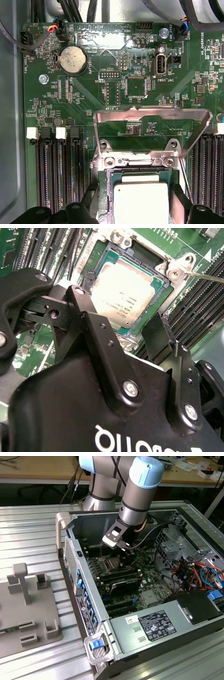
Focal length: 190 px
Input: Tell me the distance between the coin battery seen at (72, 60) and the cpu cover seen at (151, 112). [millimeters] A rough figure will do. Number only.
Output: 72
Input: Tell me the distance between pixel (113, 33) and pixel (41, 84). [millimeters] A rough figure will do. Number only.
Output: 69
Input: Tell me the distance between pixel (118, 37) and pixel (40, 29). [millimeters] A rough figure will do. Number only.
Output: 61
Input: Tell me the distance between pixel (123, 125) and pixel (16, 104). [millimeters] A rough figure will do. Number only.
Output: 83
